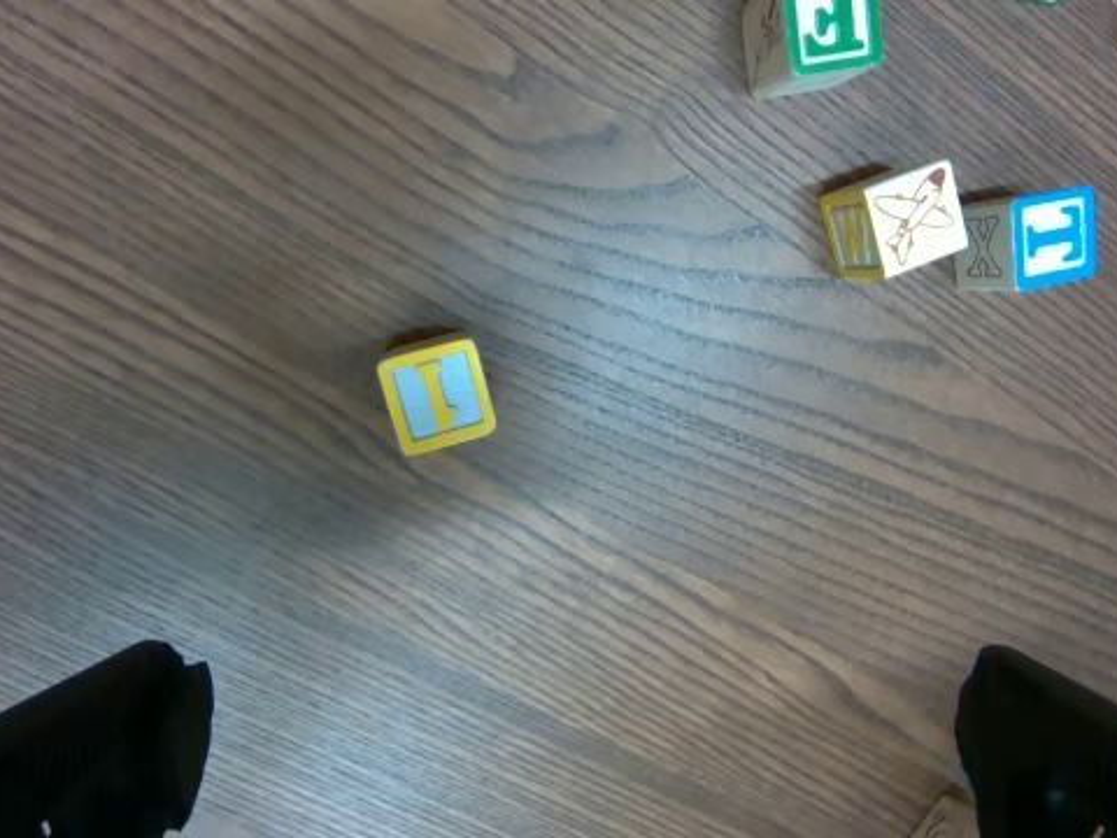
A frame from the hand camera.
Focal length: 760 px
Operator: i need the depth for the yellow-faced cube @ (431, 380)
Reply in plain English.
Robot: Looks like 8.8 inches.
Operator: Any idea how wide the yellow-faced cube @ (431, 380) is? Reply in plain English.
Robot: Close to 1.2 inches.
